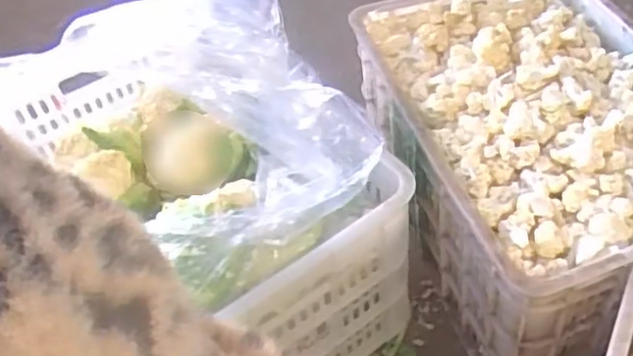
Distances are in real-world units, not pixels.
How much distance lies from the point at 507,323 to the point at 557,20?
454 millimetres

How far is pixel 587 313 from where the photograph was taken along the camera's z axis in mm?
699

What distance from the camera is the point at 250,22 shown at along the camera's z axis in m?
0.775

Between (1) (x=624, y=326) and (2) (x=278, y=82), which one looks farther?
(2) (x=278, y=82)

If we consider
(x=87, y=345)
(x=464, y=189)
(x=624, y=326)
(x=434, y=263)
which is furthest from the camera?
(x=434, y=263)

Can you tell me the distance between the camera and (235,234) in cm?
64.0

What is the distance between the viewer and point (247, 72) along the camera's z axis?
72.7 cm

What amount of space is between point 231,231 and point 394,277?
10.09 inches

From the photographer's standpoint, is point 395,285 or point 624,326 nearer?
point 624,326

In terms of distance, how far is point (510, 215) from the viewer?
690 mm

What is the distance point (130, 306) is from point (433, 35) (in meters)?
0.776

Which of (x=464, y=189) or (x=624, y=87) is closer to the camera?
(x=464, y=189)

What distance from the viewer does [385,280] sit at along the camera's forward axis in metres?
0.805

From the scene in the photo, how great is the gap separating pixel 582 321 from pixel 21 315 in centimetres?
66.6

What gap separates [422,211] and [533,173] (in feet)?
0.598

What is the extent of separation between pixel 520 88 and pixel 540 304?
291 millimetres

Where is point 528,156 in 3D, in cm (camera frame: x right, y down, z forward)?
(23.7, -2.4, 73.5)

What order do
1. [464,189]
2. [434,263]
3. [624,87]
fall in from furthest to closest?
1. [434,263]
2. [624,87]
3. [464,189]

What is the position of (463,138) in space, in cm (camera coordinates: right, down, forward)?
(17.2, -4.6, 77.4)

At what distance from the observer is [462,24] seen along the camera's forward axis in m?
0.926

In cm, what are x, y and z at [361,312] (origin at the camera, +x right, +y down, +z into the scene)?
(5.5, 16.2, 81.3)

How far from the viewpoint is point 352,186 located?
0.646 m

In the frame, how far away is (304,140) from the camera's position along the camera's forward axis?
688 mm
